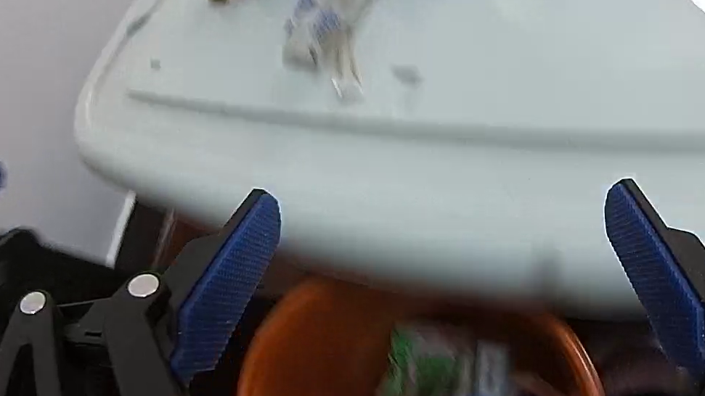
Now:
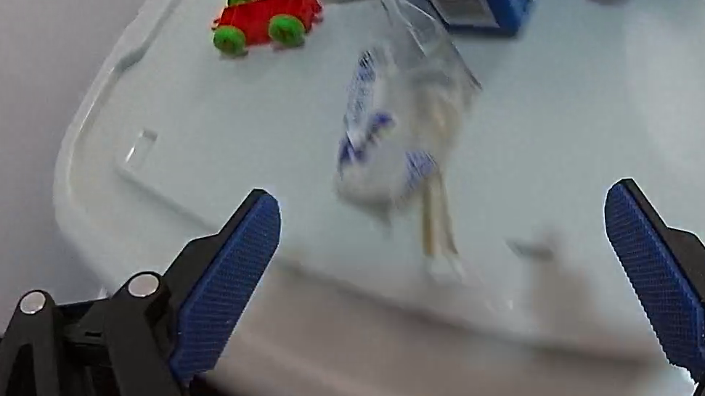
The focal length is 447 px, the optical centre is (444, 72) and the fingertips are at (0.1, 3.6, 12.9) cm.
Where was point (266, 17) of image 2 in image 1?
out of view
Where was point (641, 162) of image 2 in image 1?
[490, 21]
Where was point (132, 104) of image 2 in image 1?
[141, 49]
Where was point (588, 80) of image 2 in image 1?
out of view
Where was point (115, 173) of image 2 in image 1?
[127, 95]
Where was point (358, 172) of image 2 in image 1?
[295, 38]
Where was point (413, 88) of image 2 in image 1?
out of view
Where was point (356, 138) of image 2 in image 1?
[295, 19]
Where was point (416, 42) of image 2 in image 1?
out of view
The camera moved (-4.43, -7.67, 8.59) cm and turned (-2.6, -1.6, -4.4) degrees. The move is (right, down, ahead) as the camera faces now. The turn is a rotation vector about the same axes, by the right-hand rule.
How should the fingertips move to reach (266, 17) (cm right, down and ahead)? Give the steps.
Same point in image 1: out of view, so can't triangulate
Depth by eye ≈ 23.7 cm
Right of the camera ≈ -10.0 cm
Down from the camera ≈ -3.1 cm
From the fingertips = (right, down, depth) - fingertips = (-10.0, -3.1, 23.7) - (0.1, 3.6, 12.9) = (-10.1, -6.7, 10.8) cm
If I closed now, would that point be between the fingertips? no
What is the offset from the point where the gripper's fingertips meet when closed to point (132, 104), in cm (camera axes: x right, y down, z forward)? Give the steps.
Same point in image 1: (141, 49)
Lens distortion: too large to triangulate
Depth by eye ≈ 24.8 cm
Right of the camera ≈ -21.1 cm
Down from the camera ≈ 2.2 cm
From the fingertips = (right, down, depth) - fingertips = (-21.1, 2.2, 24.8) - (0.1, 3.6, 12.9) = (-21.2, -1.4, 11.9) cm
If I closed now, would that point be between the fingertips? no
